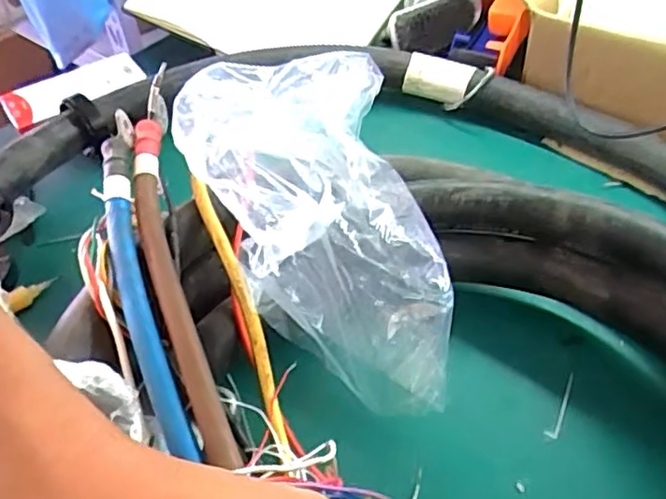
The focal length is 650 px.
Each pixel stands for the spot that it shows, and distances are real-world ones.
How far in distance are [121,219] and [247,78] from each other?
166mm

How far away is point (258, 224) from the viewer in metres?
0.391

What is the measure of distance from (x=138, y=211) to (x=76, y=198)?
0.767 feet

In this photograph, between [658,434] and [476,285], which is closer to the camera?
[658,434]

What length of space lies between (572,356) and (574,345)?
10mm

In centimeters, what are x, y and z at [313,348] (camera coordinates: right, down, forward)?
(-1.3, 6.5, 43.0)

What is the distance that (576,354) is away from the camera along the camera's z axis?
47.9 cm

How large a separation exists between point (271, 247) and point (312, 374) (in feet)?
0.359

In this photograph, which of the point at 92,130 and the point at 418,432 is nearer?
the point at 418,432

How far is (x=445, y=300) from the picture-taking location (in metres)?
0.417

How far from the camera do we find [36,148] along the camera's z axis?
603 mm

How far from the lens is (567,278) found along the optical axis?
457 mm

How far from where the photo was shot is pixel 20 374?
19.0 cm

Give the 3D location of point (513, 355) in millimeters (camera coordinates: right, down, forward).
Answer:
(134, 79, 481)

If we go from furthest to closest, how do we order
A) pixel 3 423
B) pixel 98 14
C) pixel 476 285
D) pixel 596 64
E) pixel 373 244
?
pixel 98 14 > pixel 596 64 > pixel 476 285 > pixel 373 244 > pixel 3 423

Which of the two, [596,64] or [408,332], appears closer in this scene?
[408,332]

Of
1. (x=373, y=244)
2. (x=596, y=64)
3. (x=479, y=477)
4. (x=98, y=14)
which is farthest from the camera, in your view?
(x=98, y=14)

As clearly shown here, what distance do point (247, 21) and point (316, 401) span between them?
869mm

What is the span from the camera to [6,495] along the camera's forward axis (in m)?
0.171

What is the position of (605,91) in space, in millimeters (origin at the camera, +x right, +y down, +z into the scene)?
(263, -153, 623)

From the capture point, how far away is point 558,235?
1.514 feet

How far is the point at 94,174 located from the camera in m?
0.656

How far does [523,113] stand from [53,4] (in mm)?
573
